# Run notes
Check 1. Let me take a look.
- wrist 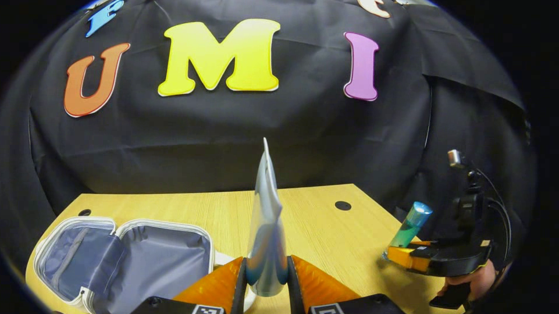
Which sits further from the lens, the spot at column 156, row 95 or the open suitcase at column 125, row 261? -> Farther: the spot at column 156, row 95
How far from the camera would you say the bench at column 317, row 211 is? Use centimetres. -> The bench at column 317, row 211 sits about 49 cm away.
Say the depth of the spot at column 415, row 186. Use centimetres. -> 68 cm from the camera.
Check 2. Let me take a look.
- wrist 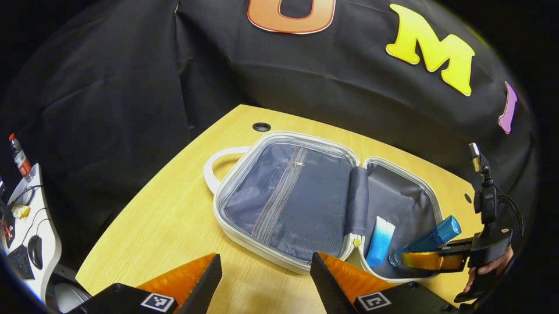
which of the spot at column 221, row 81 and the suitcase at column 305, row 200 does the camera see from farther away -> the spot at column 221, row 81
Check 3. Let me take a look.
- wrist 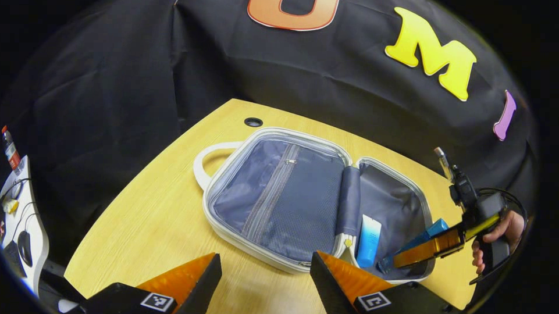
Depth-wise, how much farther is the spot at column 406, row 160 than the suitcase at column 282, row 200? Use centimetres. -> The spot at column 406, row 160 is 31 cm farther back.
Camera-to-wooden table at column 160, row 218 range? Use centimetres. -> Looks like 25 cm.
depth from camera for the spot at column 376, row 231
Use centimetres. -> It's roughly 28 cm from the lens.
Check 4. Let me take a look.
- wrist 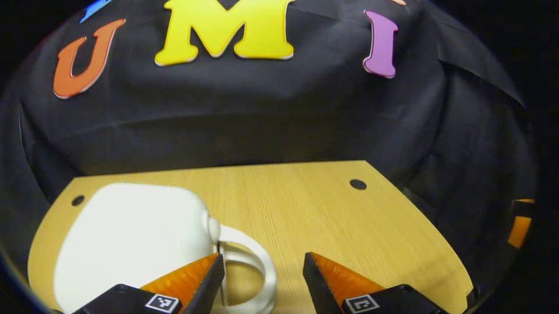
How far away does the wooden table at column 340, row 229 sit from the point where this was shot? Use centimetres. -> 34 cm, roughly.
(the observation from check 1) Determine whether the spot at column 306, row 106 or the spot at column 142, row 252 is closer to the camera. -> It's the spot at column 142, row 252.
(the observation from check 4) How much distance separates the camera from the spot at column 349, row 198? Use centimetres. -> The depth is 44 cm.
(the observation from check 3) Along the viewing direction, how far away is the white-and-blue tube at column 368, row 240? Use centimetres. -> Roughly 27 cm from the viewpoint.
